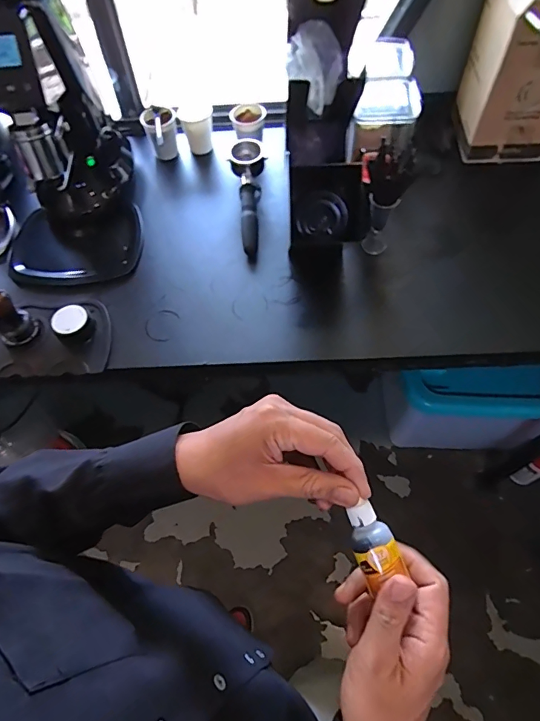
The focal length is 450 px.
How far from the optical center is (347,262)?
82.9 cm

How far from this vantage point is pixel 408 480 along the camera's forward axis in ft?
5.029

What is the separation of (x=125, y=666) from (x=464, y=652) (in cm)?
140.4

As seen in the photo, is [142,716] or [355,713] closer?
[142,716]

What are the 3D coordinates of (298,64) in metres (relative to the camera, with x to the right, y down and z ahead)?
(0.042, -0.443, 0.702)

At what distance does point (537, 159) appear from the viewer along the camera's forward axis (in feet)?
3.105

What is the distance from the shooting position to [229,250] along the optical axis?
85.0 cm

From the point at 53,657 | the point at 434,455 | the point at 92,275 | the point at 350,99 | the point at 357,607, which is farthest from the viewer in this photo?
the point at 434,455

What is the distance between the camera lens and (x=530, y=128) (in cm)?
88.5

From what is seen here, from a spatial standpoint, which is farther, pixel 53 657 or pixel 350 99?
pixel 350 99

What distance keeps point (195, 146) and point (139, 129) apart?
6.04 inches

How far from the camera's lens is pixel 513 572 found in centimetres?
137.0

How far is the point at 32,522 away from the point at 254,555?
1.223 meters

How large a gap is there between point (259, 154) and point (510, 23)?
0.447m

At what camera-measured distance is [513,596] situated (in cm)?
132.8

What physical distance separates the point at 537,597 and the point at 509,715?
0.333m

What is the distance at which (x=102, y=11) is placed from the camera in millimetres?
936

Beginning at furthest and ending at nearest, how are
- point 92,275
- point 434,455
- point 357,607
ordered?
point 434,455 → point 92,275 → point 357,607

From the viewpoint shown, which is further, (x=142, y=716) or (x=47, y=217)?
(x=47, y=217)

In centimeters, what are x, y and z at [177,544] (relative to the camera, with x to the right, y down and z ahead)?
(-31.3, 62.3, 145.8)

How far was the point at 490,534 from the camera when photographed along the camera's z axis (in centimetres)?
144.4

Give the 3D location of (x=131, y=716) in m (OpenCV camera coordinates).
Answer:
(-0.076, 0.195, 0.231)

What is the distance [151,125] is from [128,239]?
0.256 m
